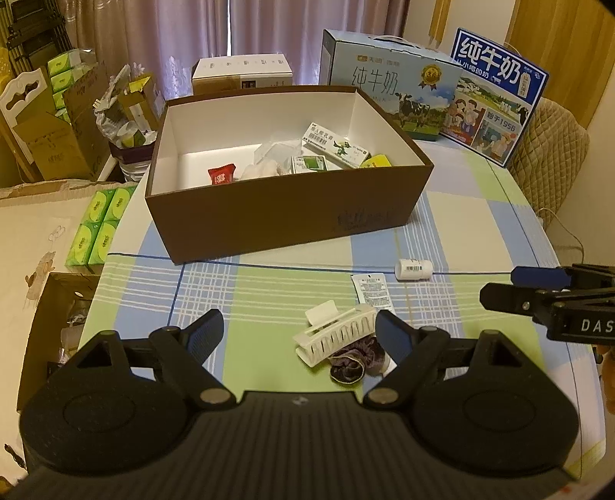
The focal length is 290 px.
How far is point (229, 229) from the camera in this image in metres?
0.32

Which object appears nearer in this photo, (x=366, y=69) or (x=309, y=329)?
(x=309, y=329)

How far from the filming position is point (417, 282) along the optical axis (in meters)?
0.36

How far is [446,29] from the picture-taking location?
2.234 feet

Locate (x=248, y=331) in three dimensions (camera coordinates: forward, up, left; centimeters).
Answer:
(30.6, -9.6, 6.1)

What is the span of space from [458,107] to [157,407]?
2.391 ft

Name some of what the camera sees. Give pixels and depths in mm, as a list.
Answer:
- dark scrunchie (356,360): 252 mm
- brown box (285,215): 329 mm
- white hair clip (336,337): 265 mm

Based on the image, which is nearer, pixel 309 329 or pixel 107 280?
pixel 309 329

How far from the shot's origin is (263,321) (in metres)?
0.32

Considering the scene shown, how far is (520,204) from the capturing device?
495mm

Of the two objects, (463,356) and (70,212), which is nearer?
(463,356)

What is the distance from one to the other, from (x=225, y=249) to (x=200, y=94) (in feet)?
0.87

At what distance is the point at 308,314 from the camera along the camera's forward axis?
295 mm

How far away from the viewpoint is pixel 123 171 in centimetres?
96.2

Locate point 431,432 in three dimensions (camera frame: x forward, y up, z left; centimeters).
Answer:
(4.5, -3.8, -2.6)

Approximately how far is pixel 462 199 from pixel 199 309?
48.0 cm

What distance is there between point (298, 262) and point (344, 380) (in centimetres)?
16.3

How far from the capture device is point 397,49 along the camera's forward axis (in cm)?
42.0
